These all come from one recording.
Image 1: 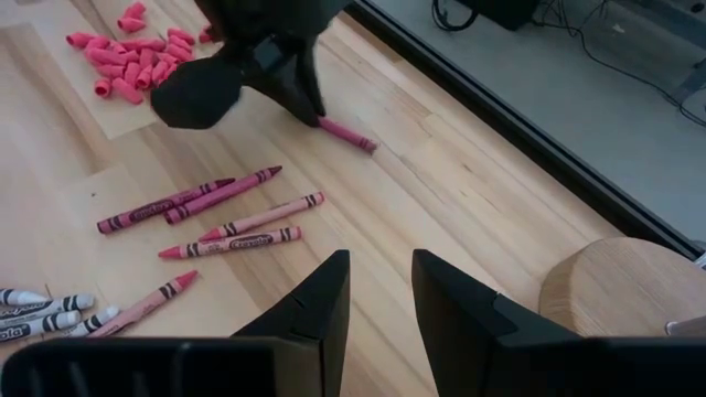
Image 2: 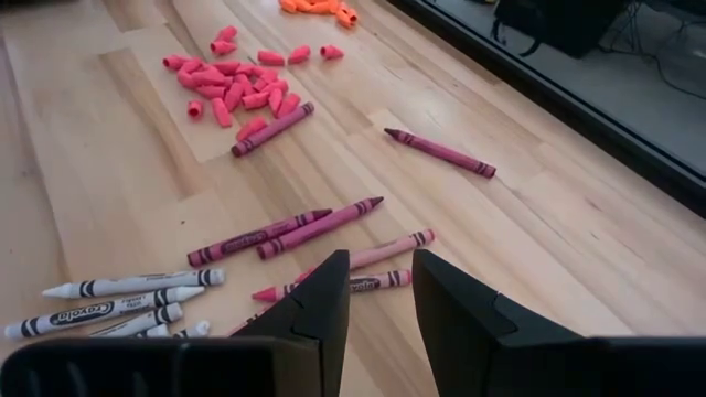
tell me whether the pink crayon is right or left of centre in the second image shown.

Left

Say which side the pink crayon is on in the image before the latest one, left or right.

Left

